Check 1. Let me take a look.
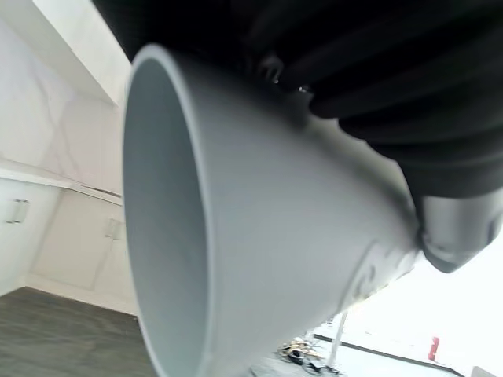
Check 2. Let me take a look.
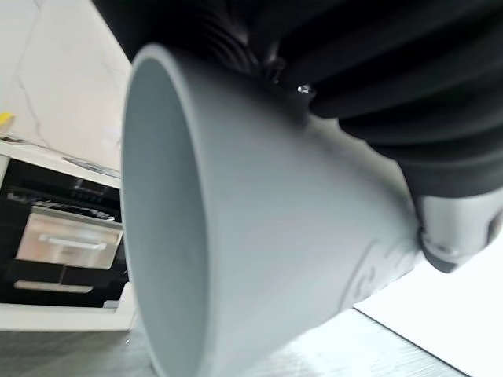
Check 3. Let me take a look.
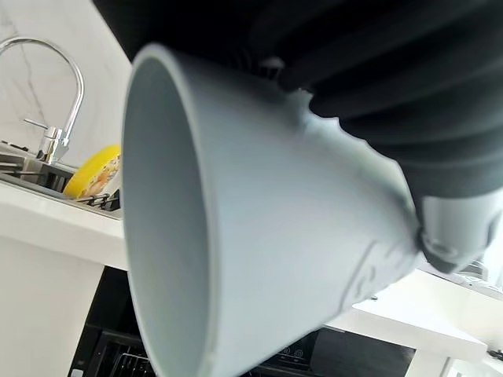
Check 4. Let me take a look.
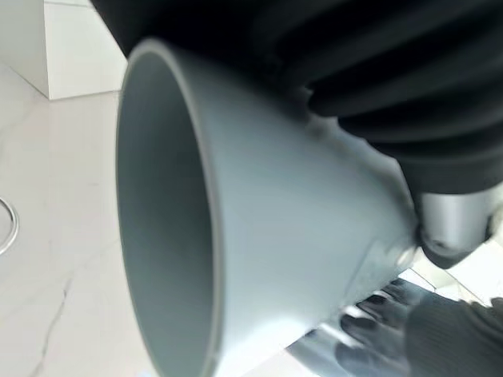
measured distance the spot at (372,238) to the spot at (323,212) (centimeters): 2.8
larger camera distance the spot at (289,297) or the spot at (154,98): spot at (154,98)
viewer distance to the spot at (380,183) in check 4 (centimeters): 8.5
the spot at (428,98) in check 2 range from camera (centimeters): 5.2
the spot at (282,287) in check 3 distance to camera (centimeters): 6.4
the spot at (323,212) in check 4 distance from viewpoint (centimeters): 7.0
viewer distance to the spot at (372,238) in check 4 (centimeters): 8.4
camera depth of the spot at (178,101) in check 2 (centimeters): 7.7
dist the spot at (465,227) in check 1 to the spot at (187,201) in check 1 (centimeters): 10.4
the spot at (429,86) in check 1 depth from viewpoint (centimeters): 4.8
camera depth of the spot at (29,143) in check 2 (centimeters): 100.0
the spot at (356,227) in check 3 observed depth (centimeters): 7.8
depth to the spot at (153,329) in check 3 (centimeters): 9.7
